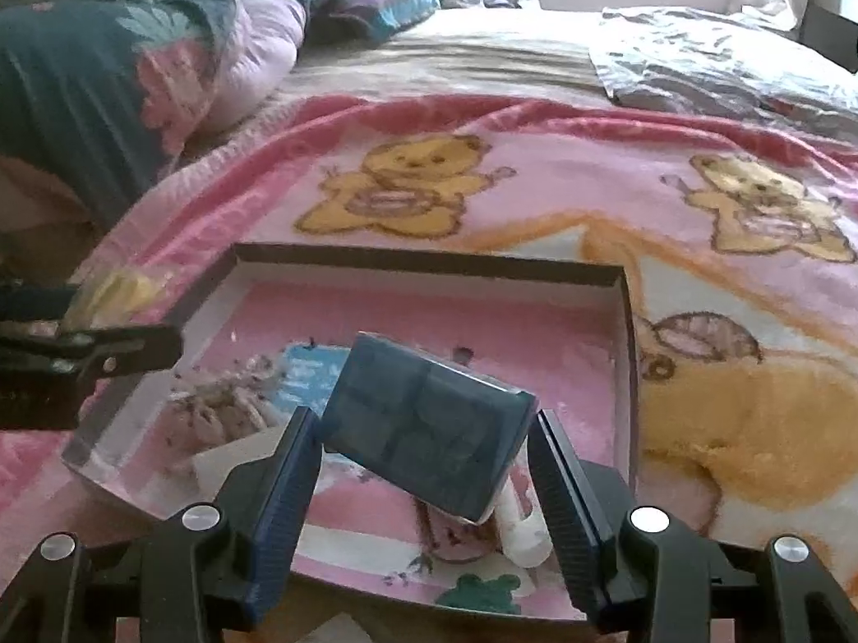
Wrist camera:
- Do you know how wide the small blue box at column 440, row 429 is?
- ~0.029 m.
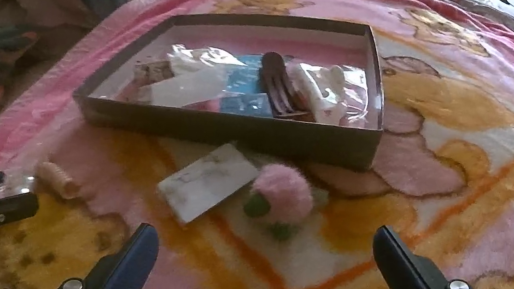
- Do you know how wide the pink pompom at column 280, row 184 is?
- ~0.027 m.
